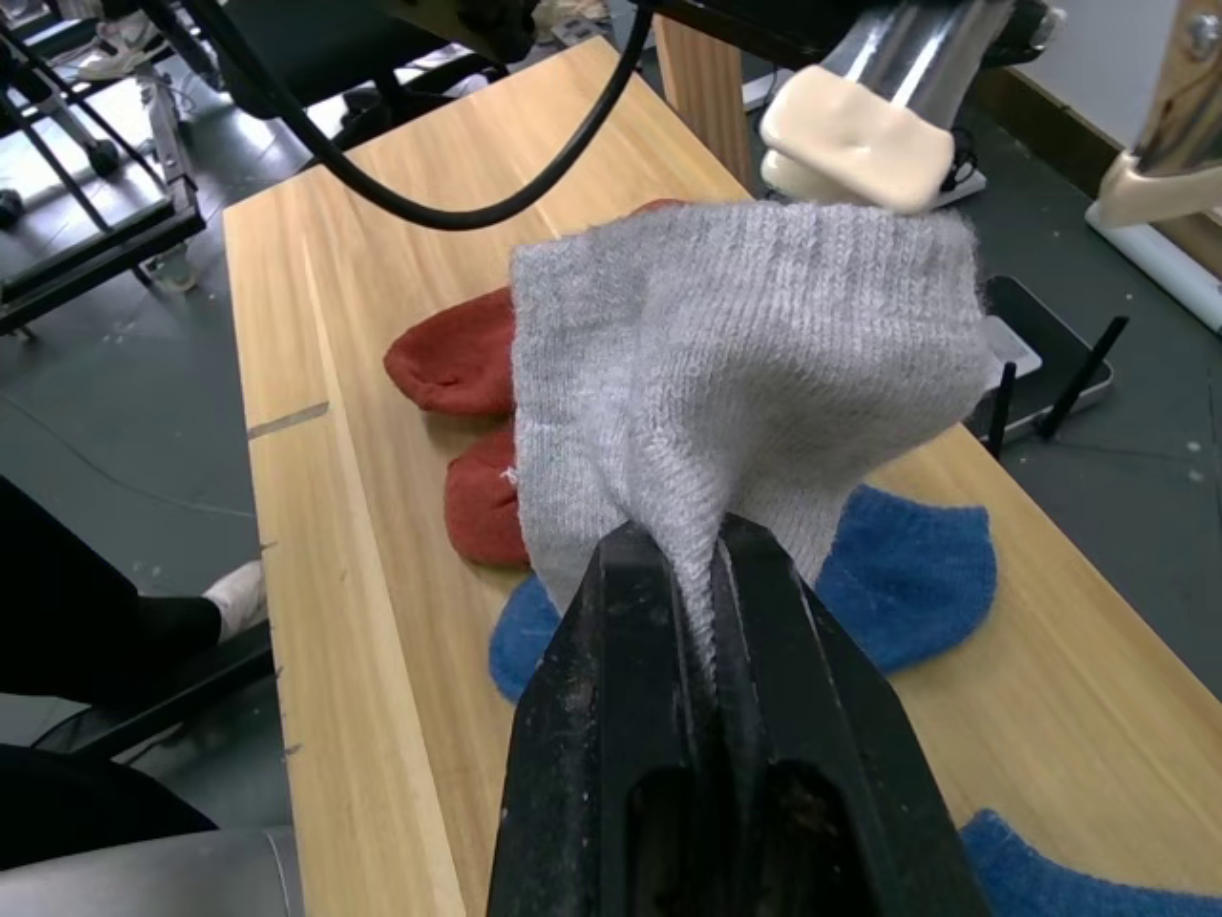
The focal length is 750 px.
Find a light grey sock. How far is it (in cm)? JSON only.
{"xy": [745, 365], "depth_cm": 8.3}
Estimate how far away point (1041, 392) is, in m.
0.908
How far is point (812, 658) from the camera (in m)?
0.066
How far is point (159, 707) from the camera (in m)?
0.899
